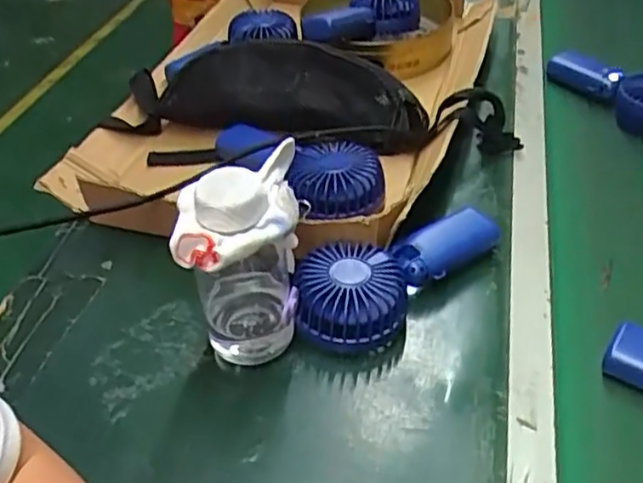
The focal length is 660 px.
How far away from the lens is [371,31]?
0.738m

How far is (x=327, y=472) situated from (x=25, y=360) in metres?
0.240

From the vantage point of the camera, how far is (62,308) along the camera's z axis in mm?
528

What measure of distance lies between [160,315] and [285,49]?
0.285 meters

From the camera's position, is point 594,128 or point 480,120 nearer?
point 480,120

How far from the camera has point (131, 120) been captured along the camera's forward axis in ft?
2.233

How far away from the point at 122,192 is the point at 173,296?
0.097 metres

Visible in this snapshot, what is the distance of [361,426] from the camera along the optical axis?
44.5 cm

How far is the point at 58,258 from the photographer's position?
0.574m

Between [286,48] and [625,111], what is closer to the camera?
[286,48]

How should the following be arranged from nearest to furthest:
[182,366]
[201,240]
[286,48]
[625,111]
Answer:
[201,240] → [182,366] → [286,48] → [625,111]

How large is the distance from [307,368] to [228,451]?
8.7 centimetres

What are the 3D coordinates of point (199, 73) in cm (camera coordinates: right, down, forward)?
(-12.5, -17.2, 67.2)

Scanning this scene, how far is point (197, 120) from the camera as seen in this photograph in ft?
2.225

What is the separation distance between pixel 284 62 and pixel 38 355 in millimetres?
346

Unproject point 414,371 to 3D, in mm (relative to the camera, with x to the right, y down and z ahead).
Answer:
(67, 94, 473)

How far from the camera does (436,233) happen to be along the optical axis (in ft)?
1.735

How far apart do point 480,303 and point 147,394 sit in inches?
10.29

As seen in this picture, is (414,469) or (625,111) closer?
(414,469)

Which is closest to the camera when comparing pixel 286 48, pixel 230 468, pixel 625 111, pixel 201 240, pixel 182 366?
pixel 201 240

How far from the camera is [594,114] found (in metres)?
0.742

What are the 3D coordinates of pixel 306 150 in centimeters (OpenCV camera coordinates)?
(-1.3, -8.3, 59.3)

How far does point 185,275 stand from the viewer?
0.551 meters
